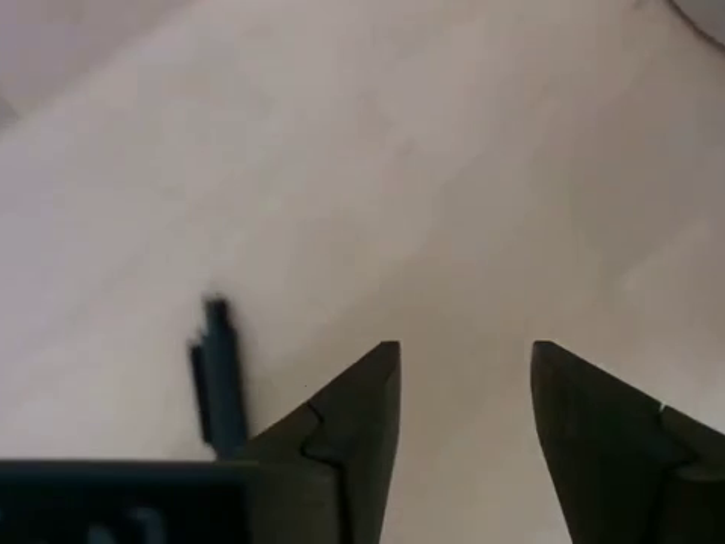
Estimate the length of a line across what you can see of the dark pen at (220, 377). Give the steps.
Physical size ≈ 1.4 cm
Opposite edges: (193, 381), (243, 375)
Size in pixels = √((243 - 193)² + (381 - 375)²) = 50 px
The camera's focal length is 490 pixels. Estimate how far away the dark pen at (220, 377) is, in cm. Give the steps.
Distance from the camera = focal length × physical size / size in pixels = 490 × 1.4 / 50 = 13.7 cm
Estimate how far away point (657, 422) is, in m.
0.067
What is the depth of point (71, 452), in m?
0.132
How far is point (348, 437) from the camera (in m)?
0.064
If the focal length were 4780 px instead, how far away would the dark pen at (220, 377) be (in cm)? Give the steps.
Distance from the camera = focal length × physical size / size in pixels = 4780 × 1.4 / 50 = 133.8 cm
